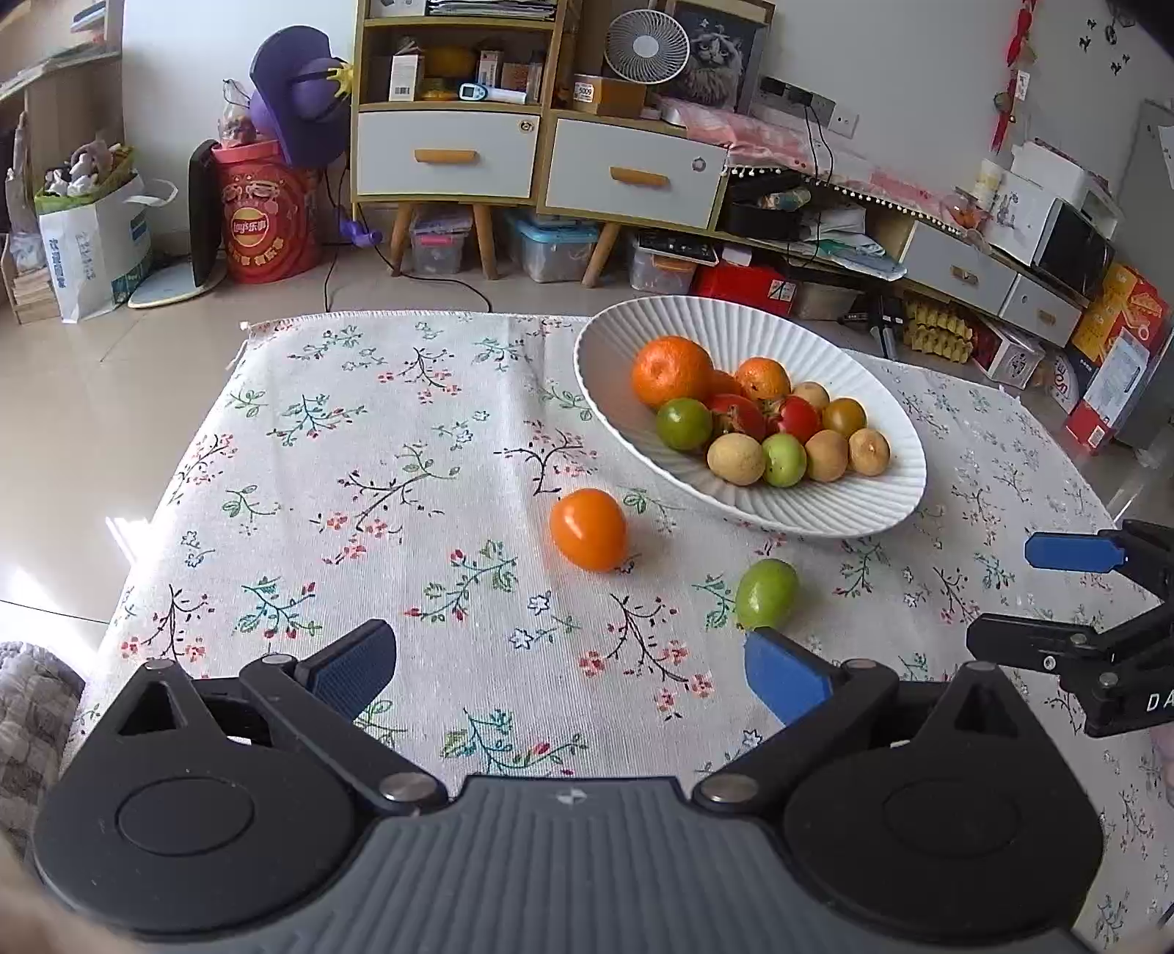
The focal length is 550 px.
Question: The orange fruit at (589, 529) — how wide is it in reality?
Answer: 3.3 centimeters.

Question: Which of these two is further from the camera: the flowered cloth at (382, 470), the orange fruit at (589, 529)?
Answer: The flowered cloth.

Question: Tell me the distance between the camera and the white ribbed bowl at (844, 507).
Answer: 24.2 centimeters.

Question: Find the distance between the green fruit at (767, 593) and the camera.
Answer: 21.0 centimeters.

